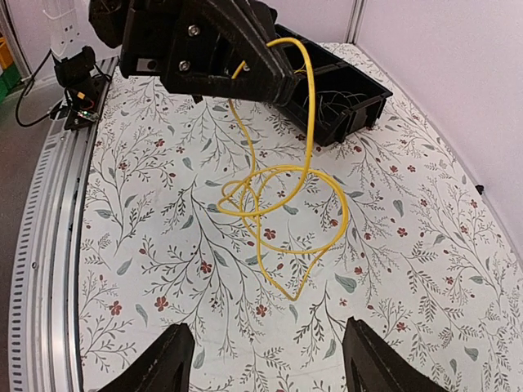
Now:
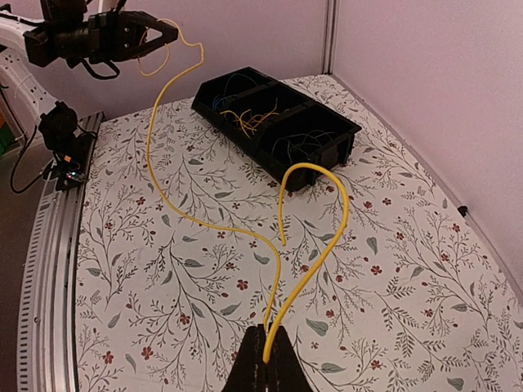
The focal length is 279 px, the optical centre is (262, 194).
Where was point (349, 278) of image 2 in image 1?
[377, 236]
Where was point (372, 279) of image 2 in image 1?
[398, 241]
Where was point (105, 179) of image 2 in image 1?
[120, 119]
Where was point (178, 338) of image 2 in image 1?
[197, 288]
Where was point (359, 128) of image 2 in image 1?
[390, 94]
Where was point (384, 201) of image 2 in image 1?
[409, 168]
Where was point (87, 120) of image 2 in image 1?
[101, 63]
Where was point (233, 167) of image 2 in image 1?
[260, 117]
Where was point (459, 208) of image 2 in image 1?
[477, 186]
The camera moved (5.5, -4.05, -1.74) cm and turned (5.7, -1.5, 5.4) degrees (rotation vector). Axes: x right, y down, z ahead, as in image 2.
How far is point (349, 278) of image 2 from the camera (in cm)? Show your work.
Match in image 1: (377, 236)
Lens distortion: too large to triangulate
Depth ≈ 38.2 cm
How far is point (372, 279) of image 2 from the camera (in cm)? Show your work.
Match in image 1: (398, 241)
Lens distortion: too large to triangulate
Depth ≈ 37.7 cm
